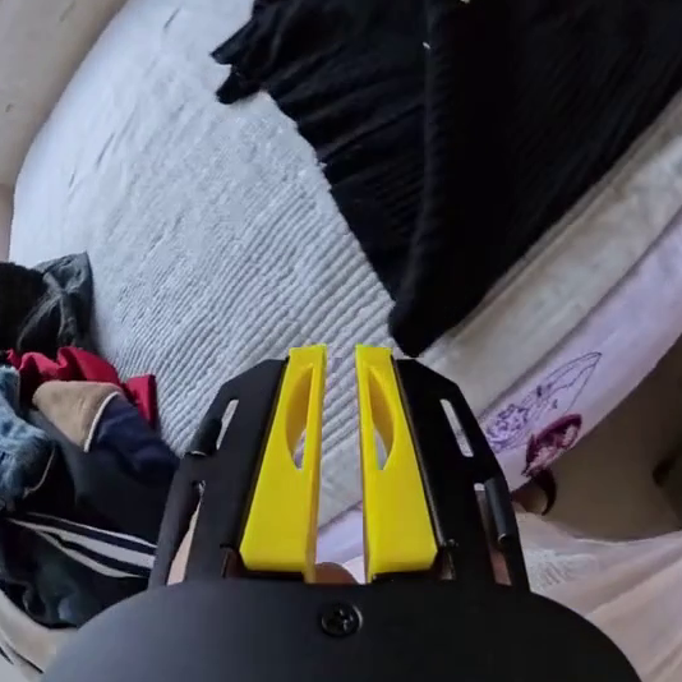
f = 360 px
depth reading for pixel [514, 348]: 200 millimetres
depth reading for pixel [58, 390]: 332 millimetres
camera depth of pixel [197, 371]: 325 millimetres
